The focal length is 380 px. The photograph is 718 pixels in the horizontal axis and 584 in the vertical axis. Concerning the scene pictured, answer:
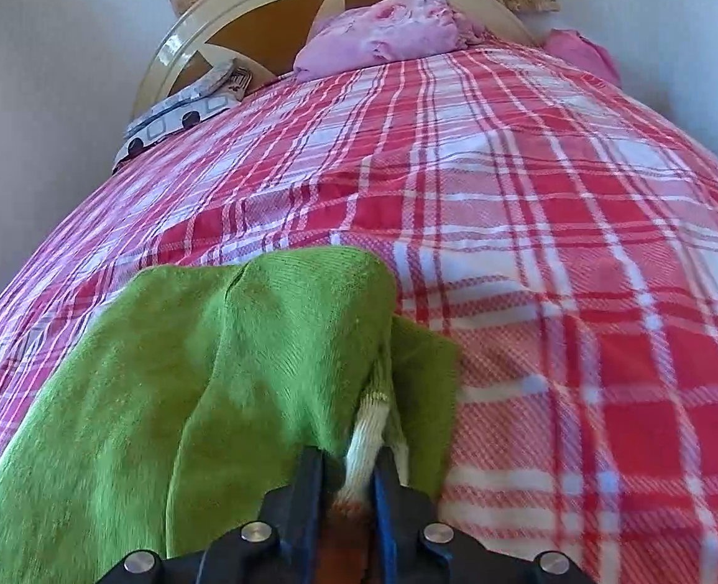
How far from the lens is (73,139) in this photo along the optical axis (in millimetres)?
1632

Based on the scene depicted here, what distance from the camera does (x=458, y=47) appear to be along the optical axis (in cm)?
90.8

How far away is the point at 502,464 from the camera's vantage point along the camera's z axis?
0.114 metres

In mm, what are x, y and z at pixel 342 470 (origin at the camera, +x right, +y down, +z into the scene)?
(-5, 50, 101)

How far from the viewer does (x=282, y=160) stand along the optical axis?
441 mm

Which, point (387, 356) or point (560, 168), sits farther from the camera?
point (560, 168)

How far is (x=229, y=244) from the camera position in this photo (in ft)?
0.961

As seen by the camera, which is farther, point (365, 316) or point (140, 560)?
point (365, 316)

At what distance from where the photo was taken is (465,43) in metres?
0.962

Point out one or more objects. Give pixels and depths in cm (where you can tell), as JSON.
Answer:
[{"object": "red plaid bedspread", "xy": [621, 306], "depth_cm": 14.6}, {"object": "patterned pillow", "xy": [192, 104], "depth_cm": 127.0}, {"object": "pink pillow", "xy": [391, 26]}]

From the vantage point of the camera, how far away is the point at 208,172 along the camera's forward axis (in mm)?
537

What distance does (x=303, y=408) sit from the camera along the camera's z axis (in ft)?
0.395

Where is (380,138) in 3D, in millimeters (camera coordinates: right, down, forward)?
(24, -169, 396)

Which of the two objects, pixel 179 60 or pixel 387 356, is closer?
pixel 387 356

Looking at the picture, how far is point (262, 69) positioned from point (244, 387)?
5.603 ft

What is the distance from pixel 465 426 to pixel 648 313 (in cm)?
10.3

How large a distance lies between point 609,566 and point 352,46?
1243 millimetres

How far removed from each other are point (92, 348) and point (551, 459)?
0.748ft
